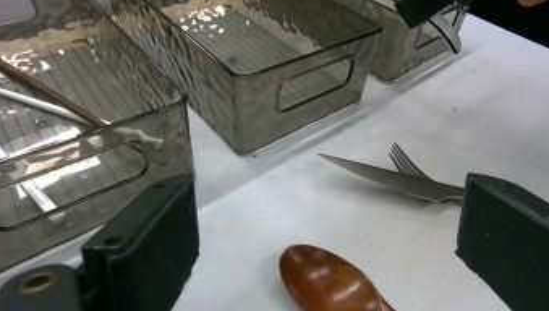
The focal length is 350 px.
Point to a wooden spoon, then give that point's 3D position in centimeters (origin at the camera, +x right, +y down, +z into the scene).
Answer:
[339, 290], at (3.7, 7.7, 19.5)

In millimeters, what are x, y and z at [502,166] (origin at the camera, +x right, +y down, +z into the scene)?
(205, 9, 300)

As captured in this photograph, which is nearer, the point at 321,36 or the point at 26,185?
the point at 26,185

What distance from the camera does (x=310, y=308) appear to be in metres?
0.191

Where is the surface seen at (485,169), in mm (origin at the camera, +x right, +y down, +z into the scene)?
(186, 12, 295)

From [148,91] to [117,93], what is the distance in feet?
0.249

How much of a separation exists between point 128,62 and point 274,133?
13.0 centimetres

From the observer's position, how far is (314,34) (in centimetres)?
37.7

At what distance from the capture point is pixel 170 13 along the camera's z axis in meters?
0.451

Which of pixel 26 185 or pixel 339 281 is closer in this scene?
pixel 339 281

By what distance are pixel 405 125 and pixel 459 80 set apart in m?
0.125

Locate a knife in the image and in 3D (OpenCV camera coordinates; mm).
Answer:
(387, 178), at (86, 18, 259)

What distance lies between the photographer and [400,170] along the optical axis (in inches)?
10.70

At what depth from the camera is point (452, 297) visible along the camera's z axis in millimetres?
211

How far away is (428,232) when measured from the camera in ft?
0.807

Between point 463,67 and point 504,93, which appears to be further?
point 463,67

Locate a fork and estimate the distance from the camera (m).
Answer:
[402, 159], 0.279 m

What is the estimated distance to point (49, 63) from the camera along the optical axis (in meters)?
0.369

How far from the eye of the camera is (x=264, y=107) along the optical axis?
0.269m

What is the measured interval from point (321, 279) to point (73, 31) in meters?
0.365
